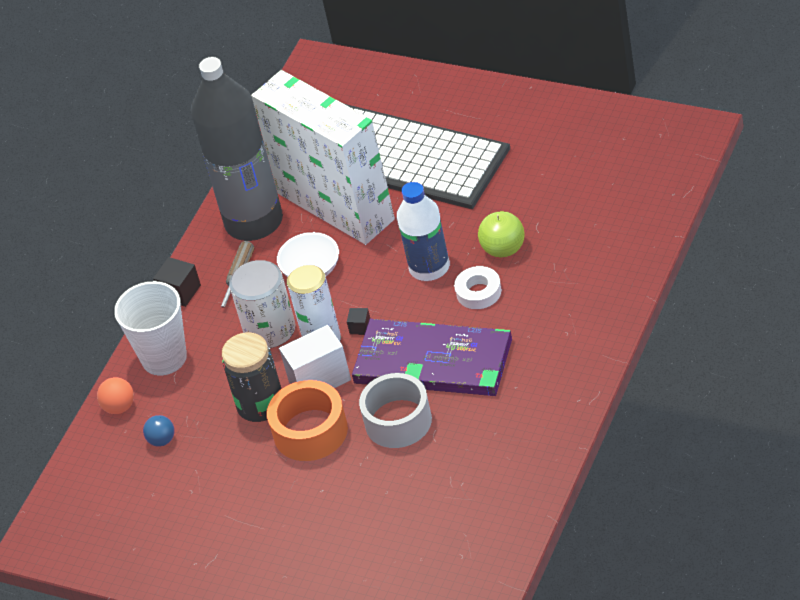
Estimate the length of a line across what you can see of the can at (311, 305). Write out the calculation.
Actual size ≈ 5.1 cm
Endpoints: (295, 310), (331, 300)
Size in the image = √((331 - 295)² + (310 - 300)²) = 37 px
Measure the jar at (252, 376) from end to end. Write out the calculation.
Actual size ≈ 12.7 cm
Endpoints: (240, 334), (265, 420)
Size in the image = √((265 - 240)² + (420 - 334)²) = 90 px
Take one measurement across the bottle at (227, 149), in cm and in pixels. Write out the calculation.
Actual size ≈ 8.5 cm
Endpoints: (204, 156), (262, 140)
Size in the image = √((262 - 204)² + (156 - 140)²) = 60 px
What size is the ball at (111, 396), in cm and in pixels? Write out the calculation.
Actual size ≈ 4.9 cm
Endpoints: (97, 396), (133, 396)
Size in the image = 133 - 97 = 36 px
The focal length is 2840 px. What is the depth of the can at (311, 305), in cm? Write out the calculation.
Depth = focal length · actual size / size in the image = 2840 · 5.1 / 37 = 391.5 cm
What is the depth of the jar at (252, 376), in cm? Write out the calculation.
Depth = focal length · actual size / size in the image = 2840 · 12.7 / 90 = 400.8 cm
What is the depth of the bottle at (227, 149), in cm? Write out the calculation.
Depth = focal length · actual size / size in the image = 2840 · 8.5 / 60 = 402.3 cm
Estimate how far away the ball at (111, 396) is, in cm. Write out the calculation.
Depth = focal length · actual size / size in the image = 2840 · 4.9 / 36 = 386.6 cm
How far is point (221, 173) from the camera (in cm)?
402.6
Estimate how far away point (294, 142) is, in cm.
403.2
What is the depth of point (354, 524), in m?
3.745
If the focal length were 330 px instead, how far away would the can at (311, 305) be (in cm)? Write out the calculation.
Depth = focal length · actual size / size in the image = 330 · 5.1 / 37 = 45.5 cm
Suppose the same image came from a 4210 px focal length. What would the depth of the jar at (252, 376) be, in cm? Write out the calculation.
Depth = focal length · actual size / size in the image = 4210 · 12.7 / 90 = 594.1 cm
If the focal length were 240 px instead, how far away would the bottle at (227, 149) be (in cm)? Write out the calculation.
Depth = focal length · actual size / size in the image = 240 · 8.5 / 60 = 34.0 cm
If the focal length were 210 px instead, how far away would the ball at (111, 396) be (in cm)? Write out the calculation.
Depth = focal length · actual size / size in the image = 210 · 4.9 / 36 = 28.6 cm
